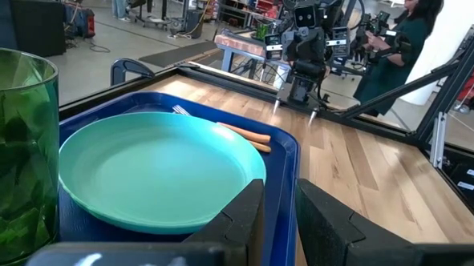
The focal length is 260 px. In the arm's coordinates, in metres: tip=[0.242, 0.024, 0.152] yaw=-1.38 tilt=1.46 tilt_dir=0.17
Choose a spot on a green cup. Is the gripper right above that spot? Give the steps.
Green cup: pixel (29, 92)
Where the gripper would land: below the picture
Error right in the picture ~ -0.156 m
Error up in the picture ~ 0.069 m
Picture right, in the arm's axes = (cos(yaw), sin(yaw)) = (cos(-1.38), sin(-1.38)) = (0.190, -0.982)
Picture up, in the arm's axes = (-sin(yaw), cos(yaw)) = (0.982, 0.190)
Move = error right * picture right + error up * picture up = -0.156 * (0.190, -0.982) + 0.069 * (0.982, 0.190) = (0.038, 0.166) m
Goal = tip + move = (0.242, 0.024) + (0.038, 0.166) = (0.280, 0.190) m
Length of the move = sqrt(0.038**2 + 0.166**2) = 0.170 m
Lined up (within 0.02 m)? 0.170 >= 0.02, so no
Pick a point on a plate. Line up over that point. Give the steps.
Plate: pixel (157, 167)
Where the gripper would land: below the picture
Error right in the picture ~ -0.120 m
Error up in the picture ~ 0.219 m
Picture right, in the arm's axes = (cos(yaw), sin(yaw)) = (cos(-1.38), sin(-1.38)) = (0.190, -0.982)
Picture up, in the arm's axes = (-sin(yaw), cos(yaw)) = (0.982, 0.190)
Move = error right * picture right + error up * picture up = -0.120 * (0.190, -0.982) + 0.219 * (0.982, 0.190) = (0.192, 0.159) m
Goal = tip + move = (0.242, 0.024) + (0.192, 0.159) = (0.434, 0.183) m
Length of the move = sqrt(0.192**2 + 0.159**2) = 0.249 m
Lined up already (within 0.02 m)? 0.249 >= 0.02, so no
